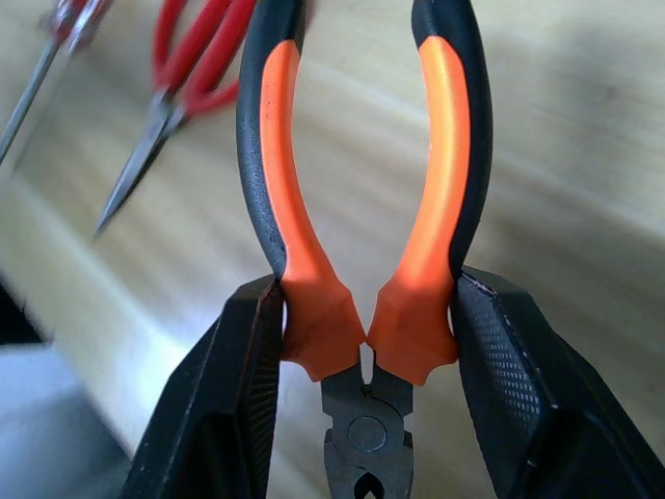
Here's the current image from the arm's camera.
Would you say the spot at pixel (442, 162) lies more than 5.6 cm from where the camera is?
yes
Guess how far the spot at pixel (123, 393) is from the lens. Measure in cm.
18.8 cm, roughly.
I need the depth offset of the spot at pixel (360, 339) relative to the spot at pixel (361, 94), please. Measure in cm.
Depth difference is -8.0 cm.
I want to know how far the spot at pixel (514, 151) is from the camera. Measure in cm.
The camera is 14.4 cm from the spot at pixel (514, 151).
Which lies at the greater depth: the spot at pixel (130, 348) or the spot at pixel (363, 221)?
The spot at pixel (130, 348).
